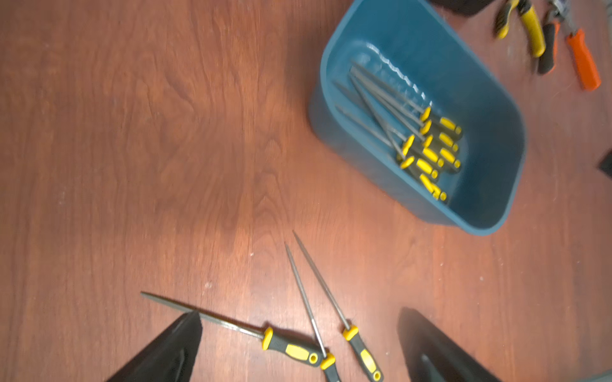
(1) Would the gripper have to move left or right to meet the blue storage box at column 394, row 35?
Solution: right
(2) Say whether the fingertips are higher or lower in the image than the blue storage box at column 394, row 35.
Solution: lower
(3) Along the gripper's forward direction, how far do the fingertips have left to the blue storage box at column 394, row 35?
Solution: ~236mm
